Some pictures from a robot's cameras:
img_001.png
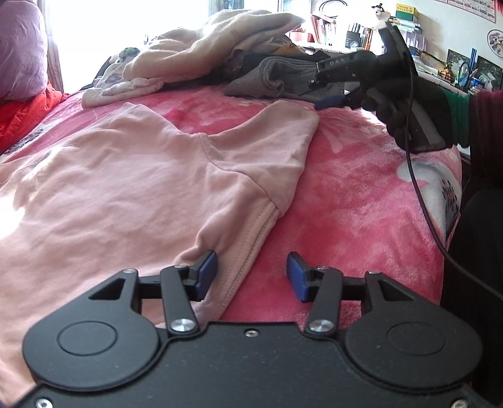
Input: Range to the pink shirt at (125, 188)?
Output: 19.5 centimeters
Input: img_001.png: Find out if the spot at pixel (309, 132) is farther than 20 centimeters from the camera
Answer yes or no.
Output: Yes
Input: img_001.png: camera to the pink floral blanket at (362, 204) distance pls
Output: 19.9 centimeters
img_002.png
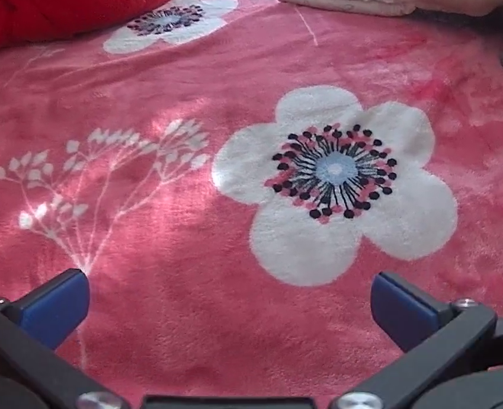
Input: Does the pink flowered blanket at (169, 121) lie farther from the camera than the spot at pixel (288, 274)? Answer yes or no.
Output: Yes
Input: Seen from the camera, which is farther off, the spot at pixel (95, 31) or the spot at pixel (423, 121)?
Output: The spot at pixel (95, 31)
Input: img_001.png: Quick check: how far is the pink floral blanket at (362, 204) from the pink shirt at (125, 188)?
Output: 21.8 centimeters
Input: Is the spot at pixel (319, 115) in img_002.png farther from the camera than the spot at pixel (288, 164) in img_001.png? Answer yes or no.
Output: Yes
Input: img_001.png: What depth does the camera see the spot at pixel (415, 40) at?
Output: 90.9 centimeters
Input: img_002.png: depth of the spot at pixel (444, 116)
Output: 42.2 centimeters
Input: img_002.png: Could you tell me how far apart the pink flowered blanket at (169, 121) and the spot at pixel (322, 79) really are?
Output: 17.6 centimeters
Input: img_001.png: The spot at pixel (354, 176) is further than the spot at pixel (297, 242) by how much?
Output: 6.6 centimeters
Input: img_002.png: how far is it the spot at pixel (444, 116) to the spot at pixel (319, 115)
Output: 13.3 centimeters
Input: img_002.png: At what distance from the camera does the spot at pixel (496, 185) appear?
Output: 35.7 centimeters
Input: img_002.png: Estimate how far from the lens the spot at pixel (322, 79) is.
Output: 47.2 centimeters
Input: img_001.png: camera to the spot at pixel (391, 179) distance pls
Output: 22.8 centimeters
